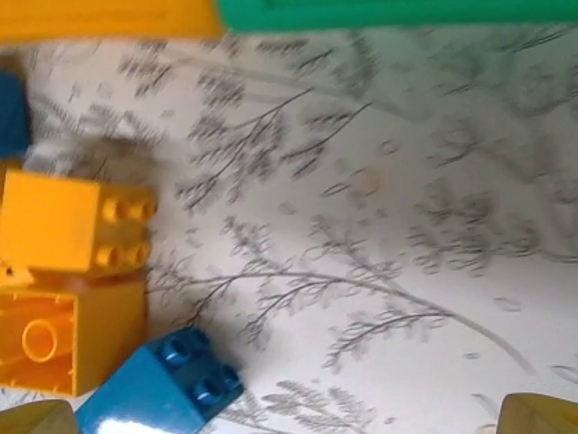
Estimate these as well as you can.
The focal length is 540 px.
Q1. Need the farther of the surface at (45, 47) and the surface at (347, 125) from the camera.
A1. surface at (45, 47)

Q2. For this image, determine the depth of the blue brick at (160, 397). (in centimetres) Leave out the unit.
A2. 16.6

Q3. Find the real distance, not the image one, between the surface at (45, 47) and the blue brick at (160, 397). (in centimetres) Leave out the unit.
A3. 14.7

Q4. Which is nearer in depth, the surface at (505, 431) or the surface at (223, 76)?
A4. surface at (505, 431)

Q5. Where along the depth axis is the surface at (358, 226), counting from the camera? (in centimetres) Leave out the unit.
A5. 18.1

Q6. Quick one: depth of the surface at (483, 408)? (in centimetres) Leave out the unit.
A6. 17.0

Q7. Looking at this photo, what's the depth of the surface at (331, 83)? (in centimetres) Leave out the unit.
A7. 18.4

